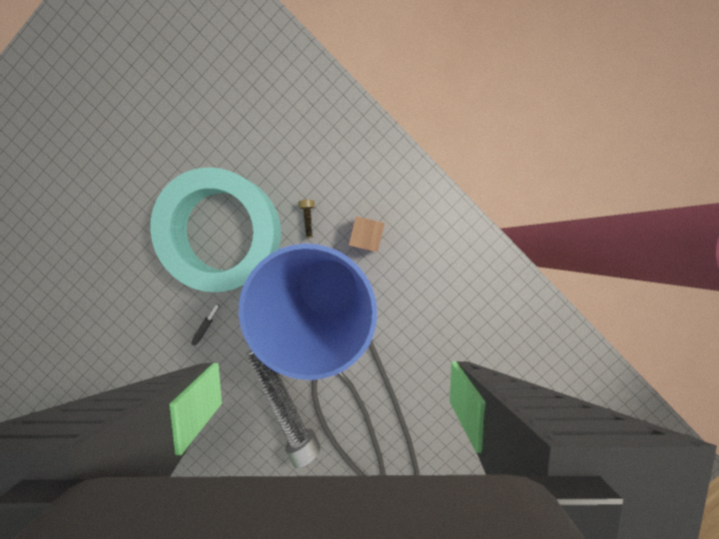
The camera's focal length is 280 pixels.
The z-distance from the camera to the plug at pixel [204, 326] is 0.276 meters.
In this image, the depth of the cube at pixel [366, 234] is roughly 0.247 meters.
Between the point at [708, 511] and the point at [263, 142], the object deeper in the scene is the point at [708, 511].
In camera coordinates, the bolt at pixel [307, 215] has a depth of 0.262 meters.
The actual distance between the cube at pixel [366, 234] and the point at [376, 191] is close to 0.051 meters.
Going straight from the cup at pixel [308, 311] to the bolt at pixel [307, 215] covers 0.092 meters.
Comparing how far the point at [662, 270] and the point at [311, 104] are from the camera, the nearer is the point at [311, 104].
